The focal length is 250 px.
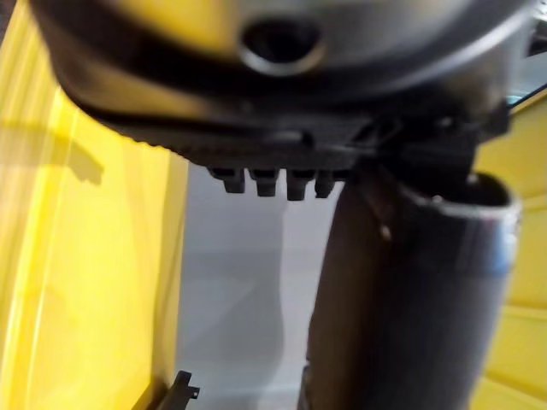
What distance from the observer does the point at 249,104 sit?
0.154 feet

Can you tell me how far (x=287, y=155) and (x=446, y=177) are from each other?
36mm

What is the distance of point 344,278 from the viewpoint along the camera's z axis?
0.205 ft

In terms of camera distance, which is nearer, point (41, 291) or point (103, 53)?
point (103, 53)

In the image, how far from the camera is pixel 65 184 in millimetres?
181

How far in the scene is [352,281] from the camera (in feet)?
0.194

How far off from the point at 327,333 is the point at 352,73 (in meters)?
0.061

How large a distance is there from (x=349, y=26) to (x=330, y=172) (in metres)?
0.050

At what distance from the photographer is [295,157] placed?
64 mm

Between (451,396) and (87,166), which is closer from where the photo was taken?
(451,396)

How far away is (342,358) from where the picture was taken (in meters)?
0.063

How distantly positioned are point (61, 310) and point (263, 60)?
0.222 m

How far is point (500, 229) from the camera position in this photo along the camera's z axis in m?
0.044

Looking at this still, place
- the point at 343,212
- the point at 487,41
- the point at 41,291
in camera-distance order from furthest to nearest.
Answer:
1. the point at 41,291
2. the point at 343,212
3. the point at 487,41

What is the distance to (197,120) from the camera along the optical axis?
49 millimetres

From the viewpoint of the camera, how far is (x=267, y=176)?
0.113 metres

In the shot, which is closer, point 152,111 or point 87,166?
point 152,111

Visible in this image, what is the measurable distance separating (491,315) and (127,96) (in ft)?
0.260

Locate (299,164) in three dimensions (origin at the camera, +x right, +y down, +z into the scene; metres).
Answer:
(0.004, -0.015, 0.070)

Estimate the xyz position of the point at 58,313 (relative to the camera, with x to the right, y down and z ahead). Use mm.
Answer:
(-155, 65, 173)

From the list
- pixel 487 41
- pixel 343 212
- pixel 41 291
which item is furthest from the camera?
pixel 41 291

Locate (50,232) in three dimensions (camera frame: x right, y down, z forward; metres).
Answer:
(-0.154, 0.009, 0.167)

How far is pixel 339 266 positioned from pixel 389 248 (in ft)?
0.057
